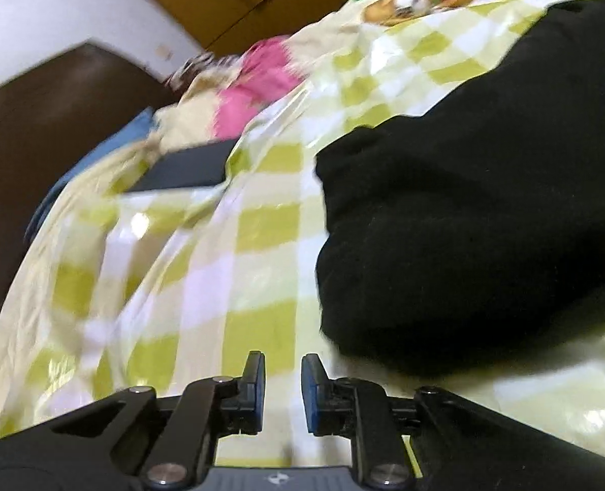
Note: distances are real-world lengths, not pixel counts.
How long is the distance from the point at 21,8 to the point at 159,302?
1622mm

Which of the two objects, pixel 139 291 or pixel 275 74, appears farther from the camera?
pixel 275 74

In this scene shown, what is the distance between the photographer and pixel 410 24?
18.70 inches

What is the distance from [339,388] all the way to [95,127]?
1.124 m

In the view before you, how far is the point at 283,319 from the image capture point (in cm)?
25.1

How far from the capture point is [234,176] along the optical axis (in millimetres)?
522

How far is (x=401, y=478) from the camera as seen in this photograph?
0.181 ft

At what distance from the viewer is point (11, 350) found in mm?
376

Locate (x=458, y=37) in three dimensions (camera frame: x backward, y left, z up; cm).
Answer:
(-38.0, -19.1, 25.1)

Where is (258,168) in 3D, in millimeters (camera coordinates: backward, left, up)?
(-419, 49, 86)

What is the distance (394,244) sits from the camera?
0.168m

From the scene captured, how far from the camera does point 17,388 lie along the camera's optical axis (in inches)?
13.35

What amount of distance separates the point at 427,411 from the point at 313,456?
0.113 meters

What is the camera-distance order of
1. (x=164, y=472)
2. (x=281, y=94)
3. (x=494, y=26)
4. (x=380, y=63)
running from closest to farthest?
(x=164, y=472) → (x=494, y=26) → (x=380, y=63) → (x=281, y=94)

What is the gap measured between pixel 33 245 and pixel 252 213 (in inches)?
14.35

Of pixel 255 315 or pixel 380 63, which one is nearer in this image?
pixel 255 315

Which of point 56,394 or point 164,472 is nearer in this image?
point 164,472

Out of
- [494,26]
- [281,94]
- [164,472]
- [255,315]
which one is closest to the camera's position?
[164,472]

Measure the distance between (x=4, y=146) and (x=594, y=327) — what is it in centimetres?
105.5

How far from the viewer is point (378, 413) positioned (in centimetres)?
8.2

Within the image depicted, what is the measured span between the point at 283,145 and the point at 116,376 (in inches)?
12.56

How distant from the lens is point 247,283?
0.954 ft

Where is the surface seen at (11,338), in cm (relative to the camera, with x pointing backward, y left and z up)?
(-38.6, 38.7, -11.9)
